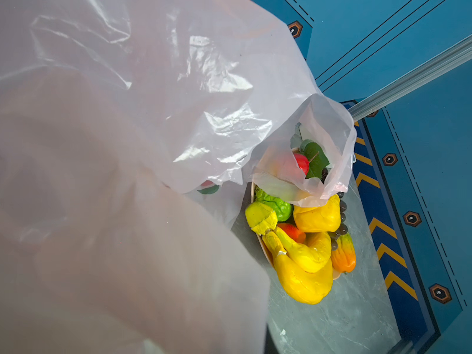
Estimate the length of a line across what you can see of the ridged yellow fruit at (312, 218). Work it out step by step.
Actual size ≈ 6.6 cm
Edges: (295, 223), (339, 211)
Apparent size = √((339 − 295)² + (223 − 211)²) = 46 px
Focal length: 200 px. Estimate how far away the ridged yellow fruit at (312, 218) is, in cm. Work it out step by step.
Depth = focal length × actual size / apparent size = 200 × 6.6 / 46 = 28.7 cm
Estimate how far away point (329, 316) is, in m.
0.413
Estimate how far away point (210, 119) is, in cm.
10.7
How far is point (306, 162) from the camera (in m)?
0.355
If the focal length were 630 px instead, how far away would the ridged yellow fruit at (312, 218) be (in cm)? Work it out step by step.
Depth = focal length × actual size / apparent size = 630 × 6.6 / 46 = 90.4 cm
